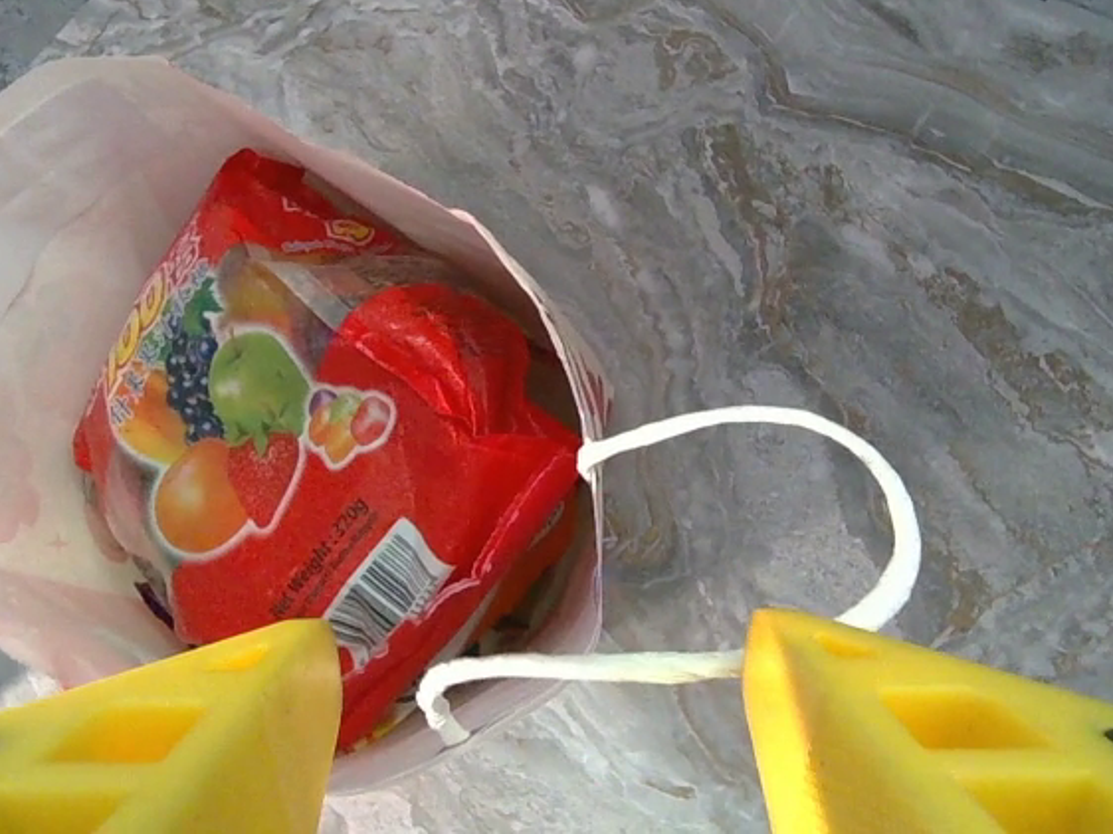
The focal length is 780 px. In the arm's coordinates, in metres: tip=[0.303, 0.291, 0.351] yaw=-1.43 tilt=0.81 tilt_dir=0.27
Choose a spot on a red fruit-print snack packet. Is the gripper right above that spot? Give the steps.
Red fruit-print snack packet: at (313, 436)
Where the gripper would land: (623, 649)
Error right in the image ≈ -0.078 m
Error up in the image ≈ 0.057 m
Image right, in the arm's axes = (cos(yaw), sin(yaw)) = (cos(-1.43), sin(-1.43)) = (0.140, -0.990)
Image up, in the arm's axes = (-sin(yaw), cos(yaw)) = (0.990, 0.140)
Move = error right · image right + error up · image up = -0.078 · (0.140, -0.990) + 0.057 · (0.990, 0.140) = (0.046, 0.085) m
Goal = tip + move = (0.303, 0.291) + (0.046, 0.085) = (0.349, 0.376) m
Distance to move = √(0.046² + 0.085²) = 0.097 m
Lined up (within 0.02 m)? 0.097 ≥ 0.02, so no
